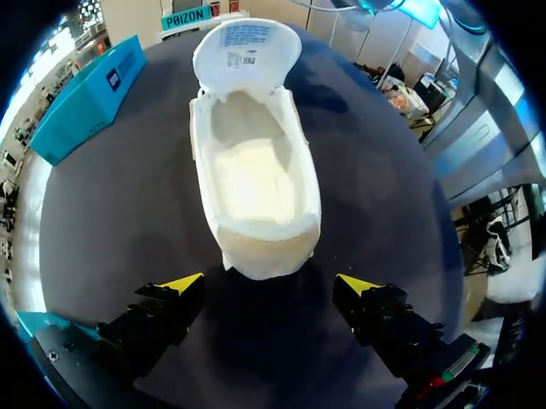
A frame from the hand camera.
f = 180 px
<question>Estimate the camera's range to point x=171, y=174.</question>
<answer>The estimated depth of point x=171, y=174 from the camera is 21.3 centimeters.</answer>
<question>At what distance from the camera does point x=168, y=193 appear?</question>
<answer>Point x=168, y=193 appears at a camera distance of 20.4 centimeters.</answer>
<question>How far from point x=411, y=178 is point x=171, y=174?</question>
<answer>The distance separating point x=171, y=174 and point x=411, y=178 is roughly 37.5 centimeters.</answer>
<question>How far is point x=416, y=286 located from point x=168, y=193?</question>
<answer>Between point x=416, y=286 and point x=168, y=193, the distance is 36.8 centimeters.</answer>
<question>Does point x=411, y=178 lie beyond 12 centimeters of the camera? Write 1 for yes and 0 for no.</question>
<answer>1</answer>
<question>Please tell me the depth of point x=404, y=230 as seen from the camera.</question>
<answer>Along the camera's viewing axis, point x=404, y=230 is 20.7 centimeters out.</answer>
